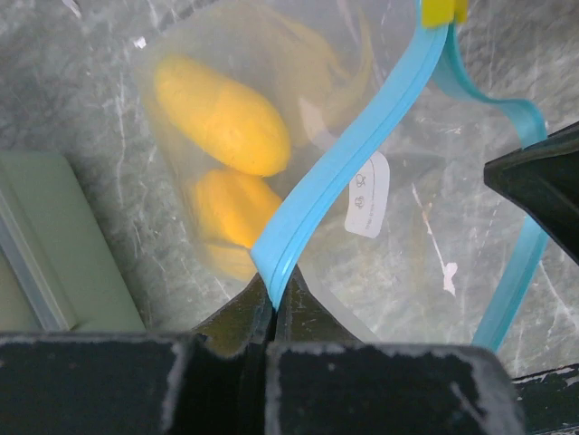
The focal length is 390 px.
In this photo, of the point at (x=100, y=99) and the point at (x=525, y=75), the one closer to the camera is the point at (x=525, y=75).
From the camera's viewpoint, the farther of the point at (x=83, y=247) and the point at (x=469, y=38) is the point at (x=83, y=247).
From the point at (x=83, y=247) to the point at (x=393, y=207) it is 12 inches.
As the crow flies, the point at (x=100, y=99) to the point at (x=166, y=73) is 3 inches.
The point at (x=166, y=73) appears at a camera distance of 14 inches.
